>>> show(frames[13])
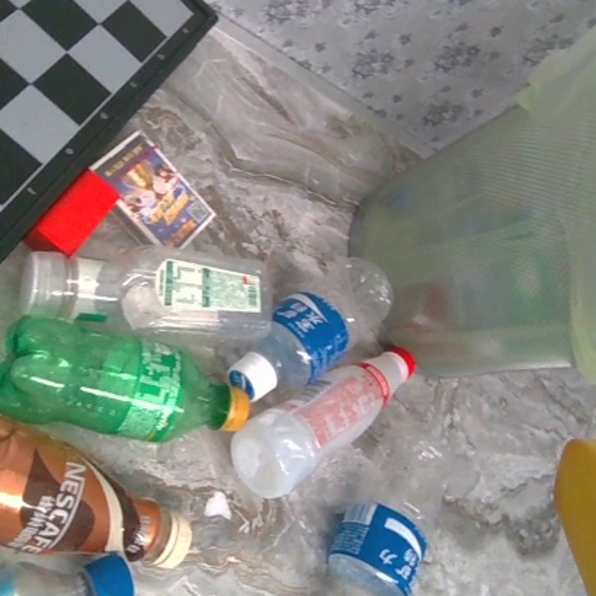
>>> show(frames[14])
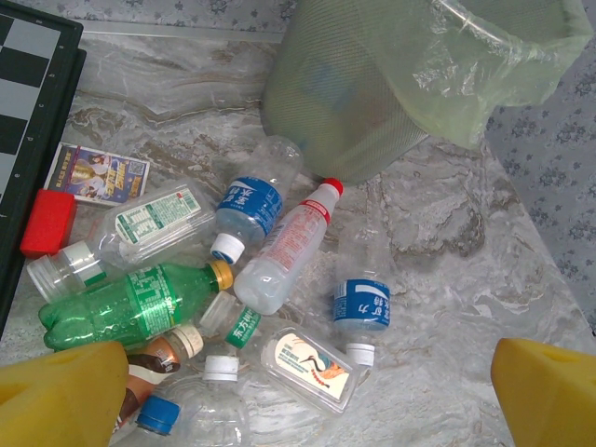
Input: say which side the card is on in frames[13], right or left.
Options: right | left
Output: left
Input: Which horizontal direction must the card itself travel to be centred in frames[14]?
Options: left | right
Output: right
